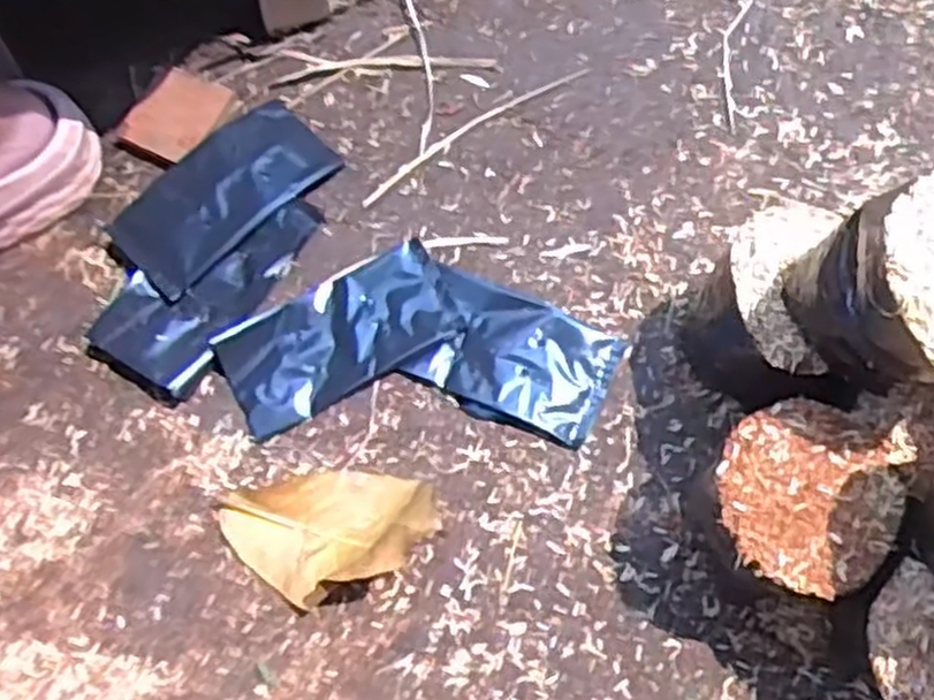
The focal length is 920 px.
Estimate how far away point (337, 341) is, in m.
0.596
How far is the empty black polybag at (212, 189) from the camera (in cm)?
62.6
